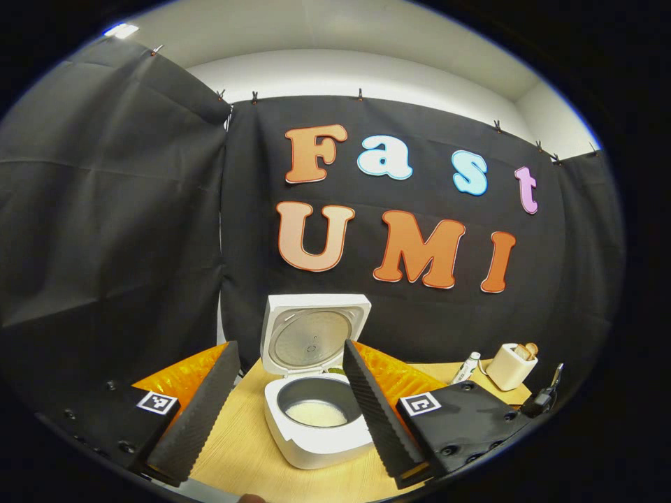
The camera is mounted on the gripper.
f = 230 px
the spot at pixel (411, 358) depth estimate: 88.3 centimeters
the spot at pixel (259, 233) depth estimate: 95.3 centimeters
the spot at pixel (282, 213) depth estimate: 91.6 centimeters
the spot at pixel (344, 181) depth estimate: 88.6 centimeters
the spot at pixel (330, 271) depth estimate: 91.4 centimeters
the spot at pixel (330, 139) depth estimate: 88.6 centimeters
